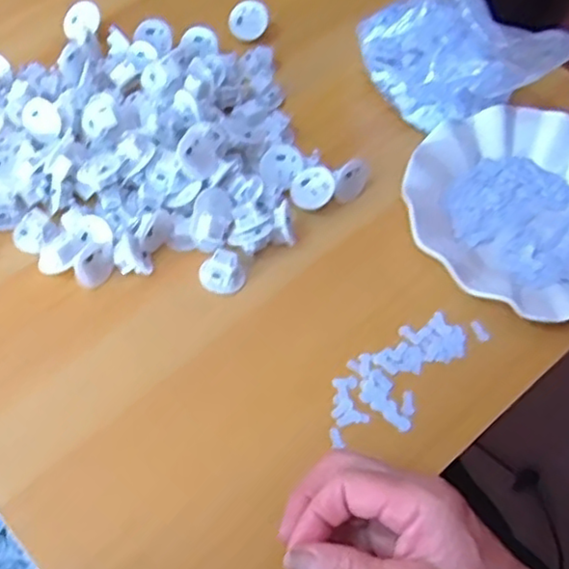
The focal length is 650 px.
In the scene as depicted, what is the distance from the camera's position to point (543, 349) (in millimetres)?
479

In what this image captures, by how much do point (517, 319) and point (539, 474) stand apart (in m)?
0.618

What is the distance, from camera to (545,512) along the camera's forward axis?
0.994m

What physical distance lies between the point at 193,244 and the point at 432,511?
0.843 ft

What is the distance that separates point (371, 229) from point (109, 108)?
0.708 ft

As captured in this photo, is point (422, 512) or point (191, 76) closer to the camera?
point (422, 512)

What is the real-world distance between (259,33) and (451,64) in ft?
0.564

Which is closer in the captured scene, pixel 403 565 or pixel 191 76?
pixel 403 565

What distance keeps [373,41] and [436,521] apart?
0.408 metres

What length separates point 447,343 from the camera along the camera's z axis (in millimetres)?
473

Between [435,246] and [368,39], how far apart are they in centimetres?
19.7

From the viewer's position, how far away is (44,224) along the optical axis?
46.4 cm

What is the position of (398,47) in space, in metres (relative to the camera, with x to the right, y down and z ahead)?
(0.086, -0.188, 0.575)

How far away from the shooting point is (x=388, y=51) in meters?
0.574

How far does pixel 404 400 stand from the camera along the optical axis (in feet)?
1.463

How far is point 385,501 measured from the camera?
0.311 metres

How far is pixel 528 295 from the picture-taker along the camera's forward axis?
1.610ft

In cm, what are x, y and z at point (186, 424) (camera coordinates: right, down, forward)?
(-6.7, 9.6, 42.8)

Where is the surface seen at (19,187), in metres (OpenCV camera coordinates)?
(-0.201, -0.073, 0.474)

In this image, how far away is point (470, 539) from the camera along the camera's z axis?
0.981 feet
